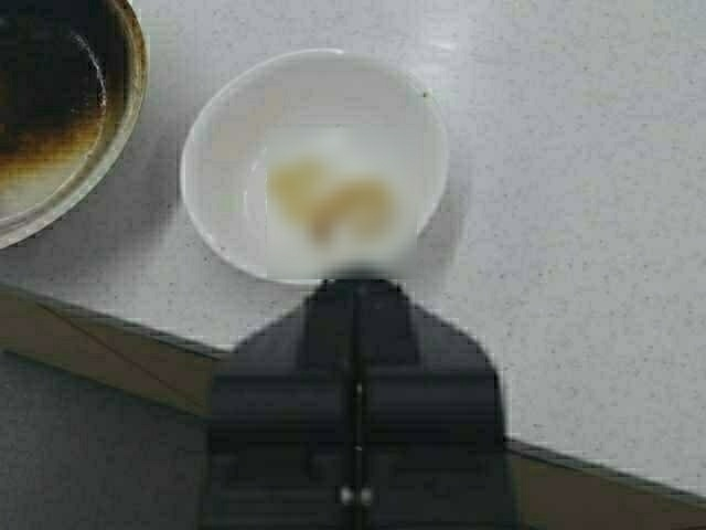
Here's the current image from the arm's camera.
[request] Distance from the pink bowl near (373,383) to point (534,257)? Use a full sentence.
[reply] No pink bowl in view, so I can't say.
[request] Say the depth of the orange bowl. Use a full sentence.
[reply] I can't spot any orange bowl.
